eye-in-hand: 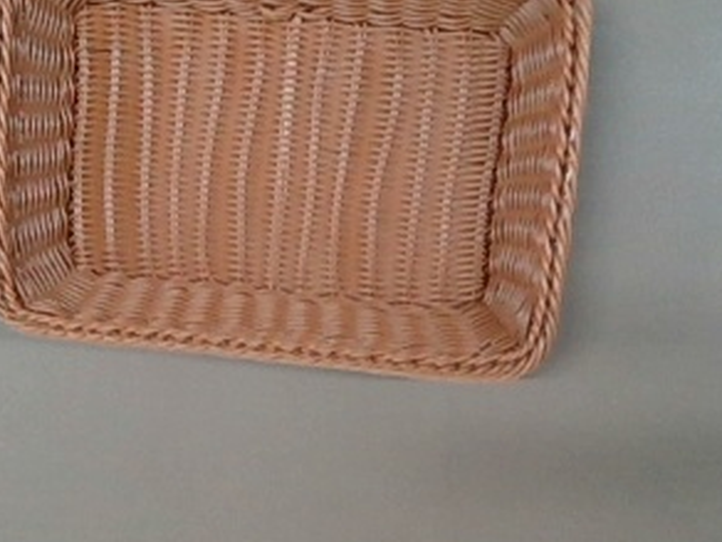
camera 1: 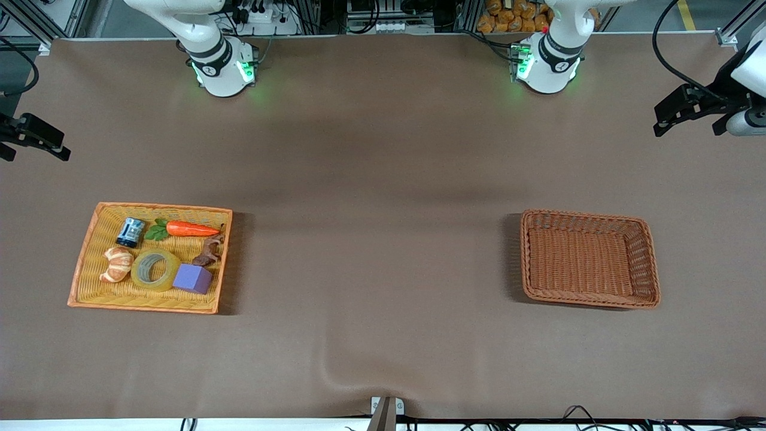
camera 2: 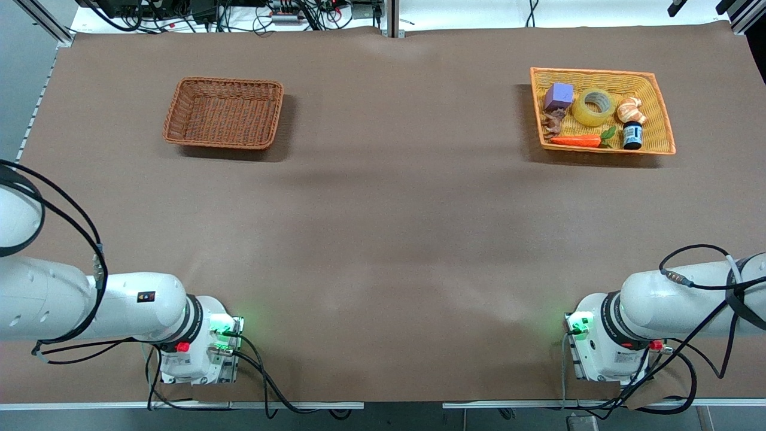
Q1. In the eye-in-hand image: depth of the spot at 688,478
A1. 640 mm

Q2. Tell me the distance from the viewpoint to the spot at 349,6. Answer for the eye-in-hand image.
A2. 600 mm

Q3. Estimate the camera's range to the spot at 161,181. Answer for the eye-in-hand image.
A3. 620 mm

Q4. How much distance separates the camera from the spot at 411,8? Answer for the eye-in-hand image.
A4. 599 mm

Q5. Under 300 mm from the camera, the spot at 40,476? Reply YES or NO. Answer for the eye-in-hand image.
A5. NO

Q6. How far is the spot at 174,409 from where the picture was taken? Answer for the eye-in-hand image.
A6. 634 mm

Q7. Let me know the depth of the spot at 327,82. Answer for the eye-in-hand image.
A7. 617 mm

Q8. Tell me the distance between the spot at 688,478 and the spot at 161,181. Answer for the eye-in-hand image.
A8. 399 mm

